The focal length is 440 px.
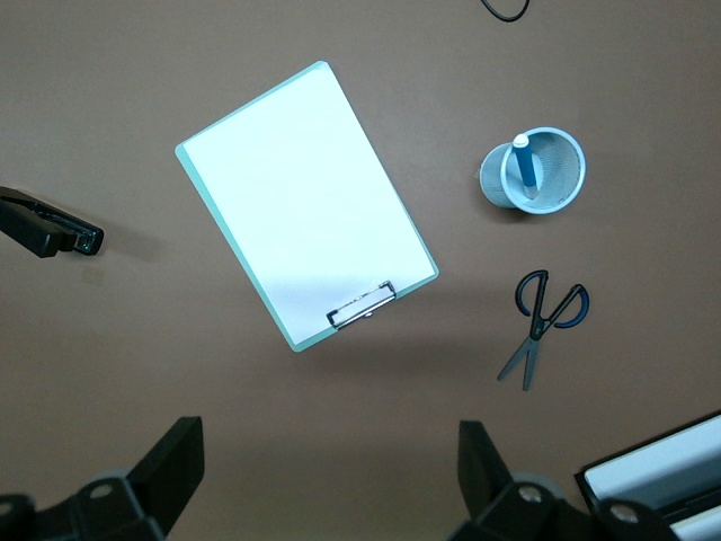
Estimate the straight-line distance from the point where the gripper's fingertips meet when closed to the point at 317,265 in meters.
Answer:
0.415

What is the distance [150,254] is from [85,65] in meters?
0.247

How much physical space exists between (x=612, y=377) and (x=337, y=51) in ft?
1.827

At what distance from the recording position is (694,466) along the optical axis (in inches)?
22.73

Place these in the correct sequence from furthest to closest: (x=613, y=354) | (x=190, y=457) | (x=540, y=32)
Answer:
1. (x=613, y=354)
2. (x=540, y=32)
3. (x=190, y=457)

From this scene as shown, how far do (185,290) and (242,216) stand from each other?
4.97 inches

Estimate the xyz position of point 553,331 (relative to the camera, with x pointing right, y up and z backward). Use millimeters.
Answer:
(253, -79, -578)

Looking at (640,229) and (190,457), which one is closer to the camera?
(190,457)

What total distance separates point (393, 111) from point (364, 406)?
390mm

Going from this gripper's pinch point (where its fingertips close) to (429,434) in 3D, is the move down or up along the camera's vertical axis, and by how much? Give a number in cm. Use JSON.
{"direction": "down", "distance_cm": 16.4}

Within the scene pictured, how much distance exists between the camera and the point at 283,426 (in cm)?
60.2

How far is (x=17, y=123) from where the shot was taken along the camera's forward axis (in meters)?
0.554

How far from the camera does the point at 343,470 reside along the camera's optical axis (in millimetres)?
609

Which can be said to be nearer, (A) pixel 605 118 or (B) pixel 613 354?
(A) pixel 605 118

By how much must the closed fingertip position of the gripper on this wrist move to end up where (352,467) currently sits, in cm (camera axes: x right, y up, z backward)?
(-0.5, -21.3, -44.4)

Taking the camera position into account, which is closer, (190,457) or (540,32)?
(190,457)

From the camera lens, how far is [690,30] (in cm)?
52.6

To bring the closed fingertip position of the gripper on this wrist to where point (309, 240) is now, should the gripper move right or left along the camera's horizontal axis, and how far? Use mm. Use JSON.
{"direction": "left", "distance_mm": 59}

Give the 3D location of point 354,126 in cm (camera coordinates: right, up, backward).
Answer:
(-1.1, 18.3, -54.6)

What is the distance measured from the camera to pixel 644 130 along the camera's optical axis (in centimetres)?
54.2

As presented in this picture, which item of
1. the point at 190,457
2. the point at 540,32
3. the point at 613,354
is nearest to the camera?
the point at 190,457

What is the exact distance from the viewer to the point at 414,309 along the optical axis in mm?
578

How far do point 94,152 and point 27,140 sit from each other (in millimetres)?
87

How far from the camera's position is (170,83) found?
545mm

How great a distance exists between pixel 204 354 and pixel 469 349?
0.357m

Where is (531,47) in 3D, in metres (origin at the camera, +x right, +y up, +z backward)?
(0.206, 0.276, -0.532)

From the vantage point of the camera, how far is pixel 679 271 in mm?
564
